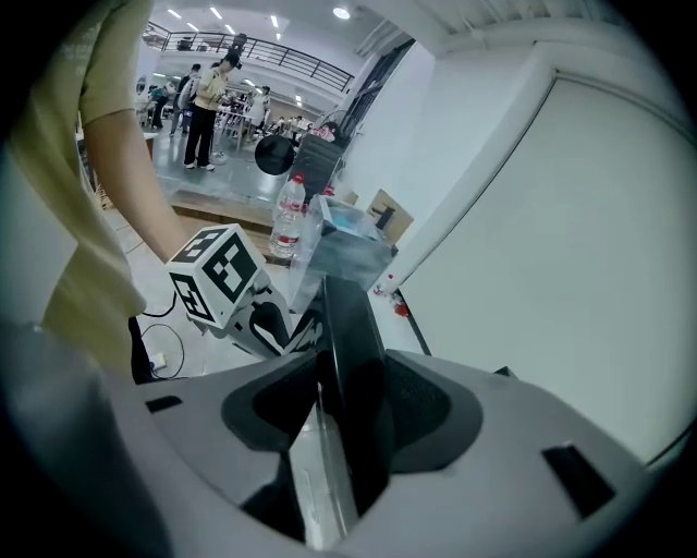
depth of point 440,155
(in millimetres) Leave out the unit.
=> 845
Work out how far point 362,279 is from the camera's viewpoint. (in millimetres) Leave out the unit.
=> 1148
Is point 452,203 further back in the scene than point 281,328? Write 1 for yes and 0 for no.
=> 1
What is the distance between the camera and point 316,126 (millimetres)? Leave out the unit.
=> 4000
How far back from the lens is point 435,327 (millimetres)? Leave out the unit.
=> 947
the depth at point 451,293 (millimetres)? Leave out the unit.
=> 897
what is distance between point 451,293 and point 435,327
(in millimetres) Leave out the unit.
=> 237
